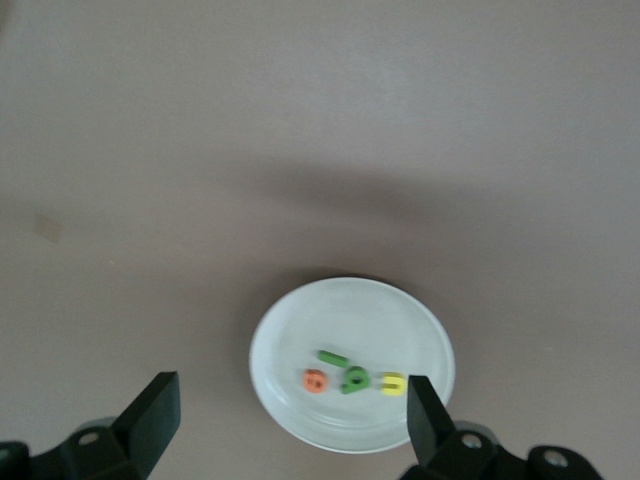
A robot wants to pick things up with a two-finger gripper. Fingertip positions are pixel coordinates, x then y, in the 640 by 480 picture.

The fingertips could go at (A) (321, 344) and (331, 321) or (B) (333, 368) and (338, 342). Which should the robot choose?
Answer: B

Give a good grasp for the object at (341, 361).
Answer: [[329, 367], [337, 343]]

